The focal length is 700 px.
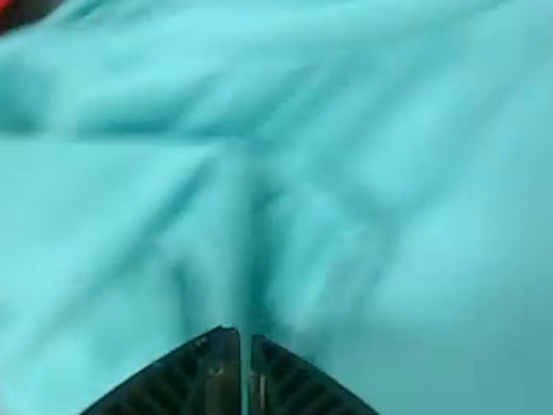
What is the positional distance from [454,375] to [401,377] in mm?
12

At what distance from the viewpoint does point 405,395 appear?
15.5cm

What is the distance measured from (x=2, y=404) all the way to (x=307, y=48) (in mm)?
96

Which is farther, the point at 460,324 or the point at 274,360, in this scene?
the point at 460,324

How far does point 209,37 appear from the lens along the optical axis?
0.13 meters

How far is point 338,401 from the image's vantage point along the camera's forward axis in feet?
0.36

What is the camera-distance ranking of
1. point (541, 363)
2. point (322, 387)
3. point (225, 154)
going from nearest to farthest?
point (322, 387) < point (225, 154) < point (541, 363)

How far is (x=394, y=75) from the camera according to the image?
0.14 metres

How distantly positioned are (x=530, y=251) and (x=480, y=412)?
39 mm

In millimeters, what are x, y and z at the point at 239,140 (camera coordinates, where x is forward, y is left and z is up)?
(136, 7, 13)

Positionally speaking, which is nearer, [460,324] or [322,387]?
[322,387]

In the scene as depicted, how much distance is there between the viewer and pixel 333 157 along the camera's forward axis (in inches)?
5.49

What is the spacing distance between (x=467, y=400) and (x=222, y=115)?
0.275 feet

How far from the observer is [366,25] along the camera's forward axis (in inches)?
5.20

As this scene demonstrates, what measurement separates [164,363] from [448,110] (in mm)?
73

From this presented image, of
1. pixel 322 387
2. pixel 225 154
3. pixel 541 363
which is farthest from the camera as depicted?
pixel 541 363

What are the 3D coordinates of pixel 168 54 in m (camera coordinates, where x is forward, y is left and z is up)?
(0.128, 0.020, 0.028)

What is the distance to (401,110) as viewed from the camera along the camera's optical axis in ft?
0.45

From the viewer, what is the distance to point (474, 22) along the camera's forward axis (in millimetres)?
135

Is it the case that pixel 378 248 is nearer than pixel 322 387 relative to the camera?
No

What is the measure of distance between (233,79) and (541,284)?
0.08 metres

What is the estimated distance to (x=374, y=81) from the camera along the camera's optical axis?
13.6 cm

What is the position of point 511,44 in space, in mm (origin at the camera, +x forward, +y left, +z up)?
(136, -46, 32)
